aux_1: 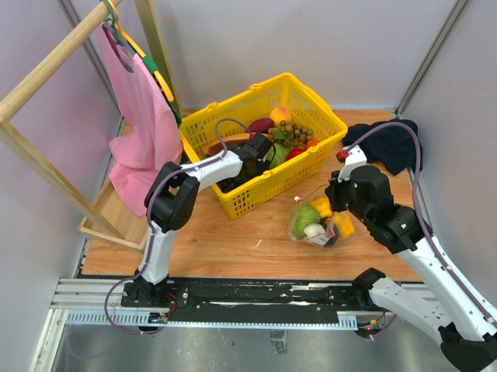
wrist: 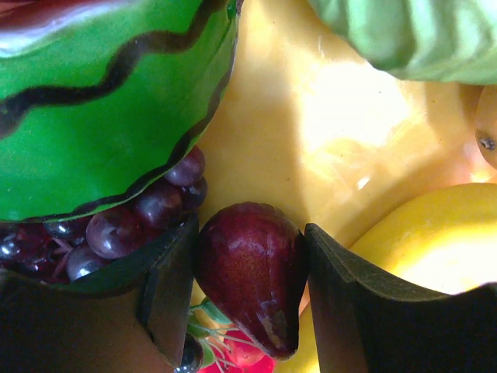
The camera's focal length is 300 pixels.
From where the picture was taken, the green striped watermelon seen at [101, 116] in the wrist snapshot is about 75mm away.
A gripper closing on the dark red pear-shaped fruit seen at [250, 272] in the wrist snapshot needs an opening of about 46mm.
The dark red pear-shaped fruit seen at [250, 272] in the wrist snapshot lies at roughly 115mm from the camera.
